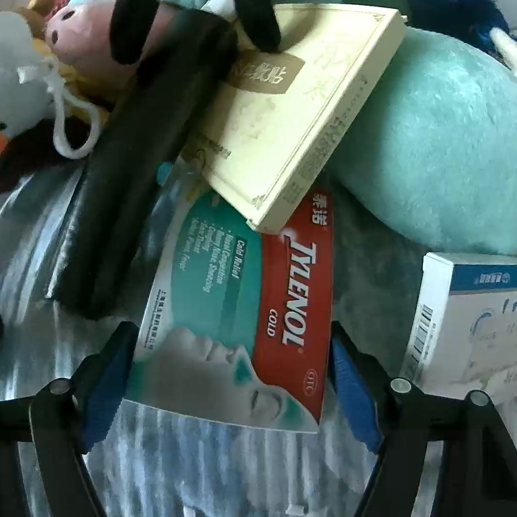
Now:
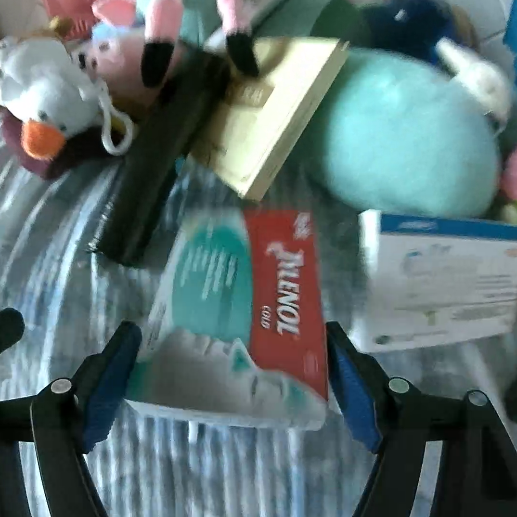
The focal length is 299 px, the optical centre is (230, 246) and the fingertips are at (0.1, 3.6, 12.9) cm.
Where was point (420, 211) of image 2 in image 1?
[485, 246]
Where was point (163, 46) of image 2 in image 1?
[143, 6]
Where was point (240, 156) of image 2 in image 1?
[251, 161]
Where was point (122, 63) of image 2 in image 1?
[88, 33]
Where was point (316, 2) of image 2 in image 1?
out of view
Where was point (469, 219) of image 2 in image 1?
out of view
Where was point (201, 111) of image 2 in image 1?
[197, 95]
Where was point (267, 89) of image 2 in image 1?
[293, 67]
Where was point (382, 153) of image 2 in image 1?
[449, 167]
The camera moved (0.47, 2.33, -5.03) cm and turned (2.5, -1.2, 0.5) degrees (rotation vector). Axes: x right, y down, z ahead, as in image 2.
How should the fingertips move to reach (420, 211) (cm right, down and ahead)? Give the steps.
In image 1: (485, 246)
Lens distortion: too large to triangulate
Depth ≈ 13.8 cm
Right of the camera ≈ 10.4 cm
Down from the camera ≈ -1.9 cm
Offset = (right, down, depth) - fingertips = (10.4, -1.9, 13.8) - (0.1, 3.6, 12.9) = (10.3, -5.5, 0.9) cm
Would the fingertips close on that exact spot? no
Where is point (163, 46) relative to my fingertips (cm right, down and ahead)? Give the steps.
In image 1: (143, 6)
Lens distortion: too large to triangulate
Depth ≈ 14.0 cm
Right of the camera ≈ -3.8 cm
Down from the camera ≈ -11.4 cm
Offset = (right, down, depth) - fingertips = (-3.8, -11.4, 14.0) - (0.1, 3.6, 12.9) = (-3.9, -15.0, 1.1) cm
Would the fingertips close on that exact spot? no
